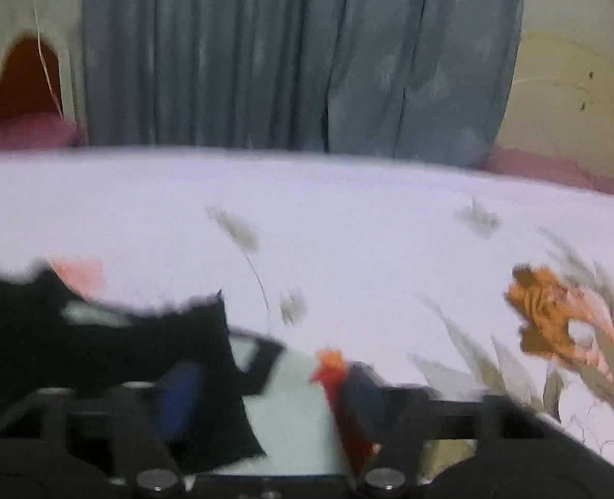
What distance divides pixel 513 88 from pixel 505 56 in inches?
7.16

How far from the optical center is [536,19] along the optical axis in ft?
3.716

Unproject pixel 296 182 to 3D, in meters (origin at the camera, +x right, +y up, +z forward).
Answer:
(-0.009, 0.062, 0.353)

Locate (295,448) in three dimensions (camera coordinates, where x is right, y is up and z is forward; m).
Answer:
(-0.004, -0.082, 0.143)

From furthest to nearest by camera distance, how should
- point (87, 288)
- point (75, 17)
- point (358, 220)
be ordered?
point (75, 17) > point (358, 220) > point (87, 288)

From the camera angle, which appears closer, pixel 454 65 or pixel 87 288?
pixel 87 288

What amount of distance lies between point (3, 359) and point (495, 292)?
318mm

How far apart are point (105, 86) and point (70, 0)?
0.424 m

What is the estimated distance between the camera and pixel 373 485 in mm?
53

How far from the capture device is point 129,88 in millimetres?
1249

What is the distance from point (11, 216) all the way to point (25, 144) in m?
1.221

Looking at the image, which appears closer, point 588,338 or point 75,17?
point 588,338

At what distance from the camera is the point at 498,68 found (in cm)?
118.1

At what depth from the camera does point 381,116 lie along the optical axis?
1.308 m

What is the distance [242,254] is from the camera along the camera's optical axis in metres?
0.255

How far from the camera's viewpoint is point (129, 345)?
0.176 metres

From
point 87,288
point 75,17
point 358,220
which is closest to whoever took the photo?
point 87,288

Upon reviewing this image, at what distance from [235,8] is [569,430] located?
56.25 inches

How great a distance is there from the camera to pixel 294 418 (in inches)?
6.12

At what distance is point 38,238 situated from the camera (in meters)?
0.239

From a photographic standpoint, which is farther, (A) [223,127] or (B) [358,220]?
(A) [223,127]

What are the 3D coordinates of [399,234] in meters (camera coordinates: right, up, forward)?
(0.074, 0.012, 0.300)

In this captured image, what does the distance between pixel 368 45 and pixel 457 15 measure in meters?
0.361
